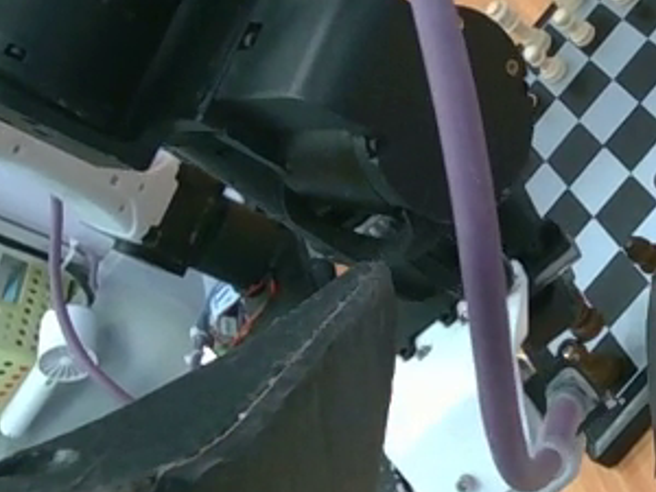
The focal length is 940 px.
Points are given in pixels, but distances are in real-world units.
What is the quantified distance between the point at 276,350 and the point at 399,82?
5.06 inches

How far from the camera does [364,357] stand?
12.6 centimetres

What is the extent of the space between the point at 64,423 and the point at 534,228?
796 millimetres

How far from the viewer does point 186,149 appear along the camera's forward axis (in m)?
0.29

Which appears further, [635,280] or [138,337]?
[138,337]

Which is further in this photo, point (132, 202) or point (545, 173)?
point (132, 202)

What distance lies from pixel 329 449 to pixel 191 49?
18.6 cm

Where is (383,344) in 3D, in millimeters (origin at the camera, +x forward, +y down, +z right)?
(140, 14, 9)

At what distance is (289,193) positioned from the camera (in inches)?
11.92

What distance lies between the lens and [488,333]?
0.600ft

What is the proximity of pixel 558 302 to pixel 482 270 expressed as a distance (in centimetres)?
16.7

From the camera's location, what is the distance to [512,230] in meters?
0.31

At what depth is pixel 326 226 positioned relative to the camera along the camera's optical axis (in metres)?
0.32

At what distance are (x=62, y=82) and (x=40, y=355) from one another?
78.6cm

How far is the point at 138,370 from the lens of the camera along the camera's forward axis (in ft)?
3.00

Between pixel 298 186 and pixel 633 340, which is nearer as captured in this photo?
pixel 298 186

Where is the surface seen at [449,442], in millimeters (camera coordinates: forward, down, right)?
(289, 60, 37)

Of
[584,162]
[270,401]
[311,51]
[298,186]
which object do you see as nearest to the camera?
[270,401]

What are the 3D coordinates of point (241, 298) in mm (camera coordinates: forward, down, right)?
(799, 41, -64)

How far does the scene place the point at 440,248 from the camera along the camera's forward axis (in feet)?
1.06

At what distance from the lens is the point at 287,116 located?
0.24 meters

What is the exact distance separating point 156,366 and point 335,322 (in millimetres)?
790

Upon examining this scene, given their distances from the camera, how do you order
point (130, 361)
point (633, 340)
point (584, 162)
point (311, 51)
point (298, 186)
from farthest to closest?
1. point (130, 361)
2. point (584, 162)
3. point (633, 340)
4. point (298, 186)
5. point (311, 51)
